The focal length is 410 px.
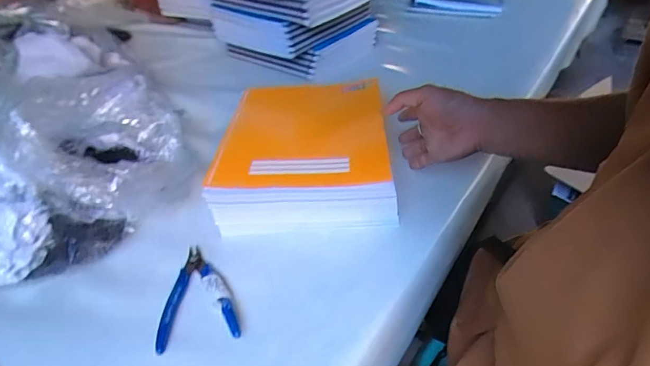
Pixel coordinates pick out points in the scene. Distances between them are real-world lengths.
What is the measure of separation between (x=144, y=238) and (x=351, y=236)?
22.4 centimetres

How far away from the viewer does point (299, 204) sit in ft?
1.423

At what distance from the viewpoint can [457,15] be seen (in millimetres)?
1035

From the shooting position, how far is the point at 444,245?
0.465m

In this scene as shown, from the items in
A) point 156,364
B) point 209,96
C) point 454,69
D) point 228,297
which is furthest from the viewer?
point 454,69

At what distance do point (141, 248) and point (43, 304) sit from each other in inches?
3.79

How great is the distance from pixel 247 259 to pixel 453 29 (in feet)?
2.829

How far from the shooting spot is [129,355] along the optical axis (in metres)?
0.348

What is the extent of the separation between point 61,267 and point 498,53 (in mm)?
1158

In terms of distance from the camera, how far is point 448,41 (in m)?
1.048

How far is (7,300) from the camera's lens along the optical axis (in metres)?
0.389

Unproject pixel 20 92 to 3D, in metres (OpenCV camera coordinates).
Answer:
(-0.471, -0.139, 0.647)

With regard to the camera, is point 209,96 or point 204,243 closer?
point 204,243

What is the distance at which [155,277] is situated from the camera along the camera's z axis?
16.75 inches

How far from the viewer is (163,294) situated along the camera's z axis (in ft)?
1.332

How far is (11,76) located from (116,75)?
142mm

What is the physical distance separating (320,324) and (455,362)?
173 mm

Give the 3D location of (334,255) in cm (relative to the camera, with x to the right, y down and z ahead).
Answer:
(1.0, 7.7, 43.8)

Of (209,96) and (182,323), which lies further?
(209,96)

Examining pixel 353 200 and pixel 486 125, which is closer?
pixel 486 125

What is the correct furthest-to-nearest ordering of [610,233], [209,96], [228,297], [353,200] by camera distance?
[209,96] → [353,200] → [228,297] → [610,233]

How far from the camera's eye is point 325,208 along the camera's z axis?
1.438ft

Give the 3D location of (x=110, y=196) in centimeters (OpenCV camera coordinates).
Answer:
(-19.5, 1.2, 37.9)
